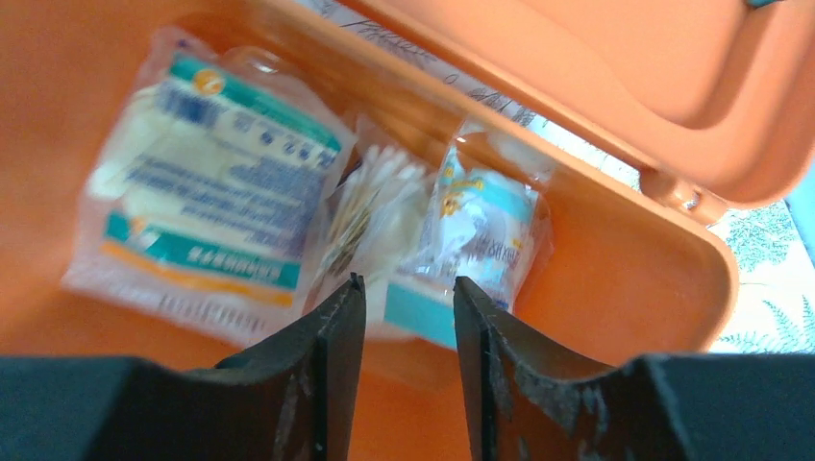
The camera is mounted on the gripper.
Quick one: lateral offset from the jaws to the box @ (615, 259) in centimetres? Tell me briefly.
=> Probably 8.8 cm right.
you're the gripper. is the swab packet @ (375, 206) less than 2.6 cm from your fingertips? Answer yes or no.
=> No
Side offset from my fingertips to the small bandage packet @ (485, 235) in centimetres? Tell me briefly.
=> 3.6 cm right, roughly.
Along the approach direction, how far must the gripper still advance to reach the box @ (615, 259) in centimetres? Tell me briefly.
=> 2.4 cm in the pointing direction.
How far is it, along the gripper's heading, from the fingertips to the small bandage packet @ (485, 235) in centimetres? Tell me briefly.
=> 4.5 cm.
